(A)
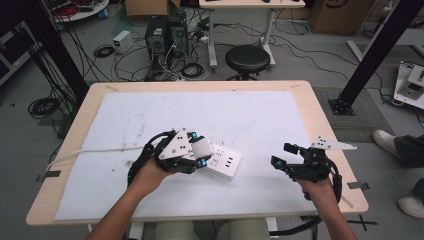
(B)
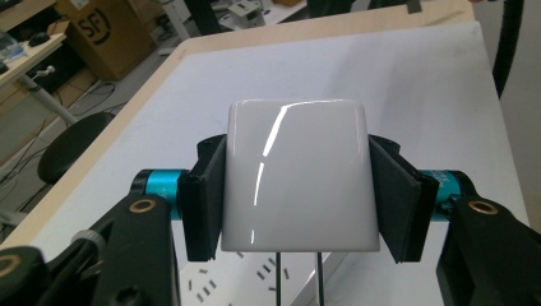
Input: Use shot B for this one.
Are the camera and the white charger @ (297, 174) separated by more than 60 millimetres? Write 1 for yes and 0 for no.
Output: 1
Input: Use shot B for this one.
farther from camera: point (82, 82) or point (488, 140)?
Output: point (82, 82)
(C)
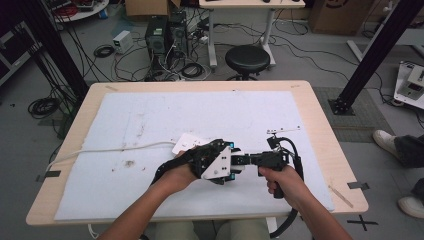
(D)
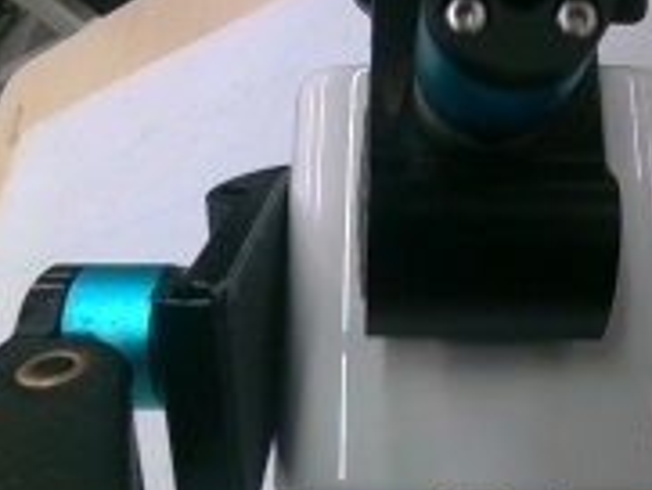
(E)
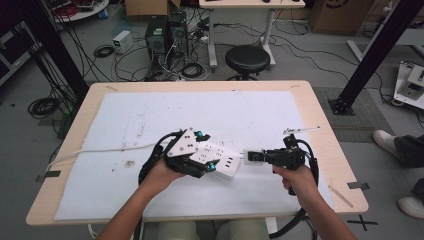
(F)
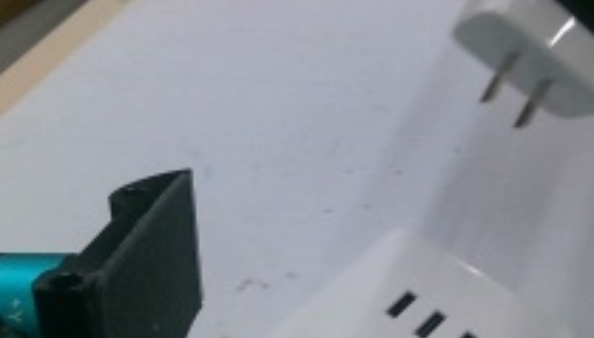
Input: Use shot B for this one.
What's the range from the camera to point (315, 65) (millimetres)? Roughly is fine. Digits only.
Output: 412
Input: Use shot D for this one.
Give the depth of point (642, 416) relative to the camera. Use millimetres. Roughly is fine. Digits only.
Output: 85
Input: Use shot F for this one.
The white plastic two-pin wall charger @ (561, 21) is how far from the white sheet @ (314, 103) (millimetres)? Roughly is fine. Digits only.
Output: 235
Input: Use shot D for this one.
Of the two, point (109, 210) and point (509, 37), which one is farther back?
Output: point (109, 210)
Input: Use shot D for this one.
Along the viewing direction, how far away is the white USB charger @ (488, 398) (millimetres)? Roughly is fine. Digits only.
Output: 86
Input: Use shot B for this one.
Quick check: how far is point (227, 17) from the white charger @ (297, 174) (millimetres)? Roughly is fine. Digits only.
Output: 2435
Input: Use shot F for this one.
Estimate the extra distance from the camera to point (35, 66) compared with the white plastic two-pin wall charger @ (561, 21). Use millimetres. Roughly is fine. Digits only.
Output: 388
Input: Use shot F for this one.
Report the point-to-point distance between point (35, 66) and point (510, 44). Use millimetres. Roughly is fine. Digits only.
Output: 477
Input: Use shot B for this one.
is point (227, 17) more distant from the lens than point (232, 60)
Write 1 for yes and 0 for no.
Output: 1
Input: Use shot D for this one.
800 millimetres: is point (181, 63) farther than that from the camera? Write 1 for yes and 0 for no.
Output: 0
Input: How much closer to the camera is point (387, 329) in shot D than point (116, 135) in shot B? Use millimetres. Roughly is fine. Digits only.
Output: 389
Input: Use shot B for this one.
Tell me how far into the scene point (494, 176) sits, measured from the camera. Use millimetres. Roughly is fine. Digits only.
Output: 230
